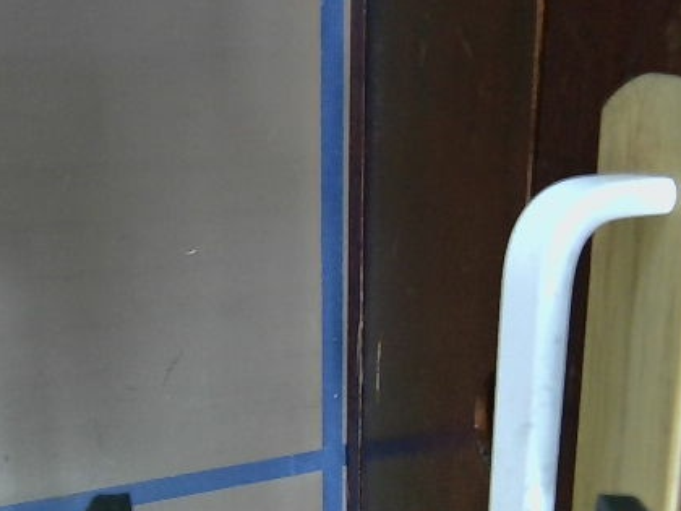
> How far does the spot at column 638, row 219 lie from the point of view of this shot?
16.7 cm.
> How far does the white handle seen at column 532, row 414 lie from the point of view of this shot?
16.0 cm.
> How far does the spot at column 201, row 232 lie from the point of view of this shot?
29.4 cm.
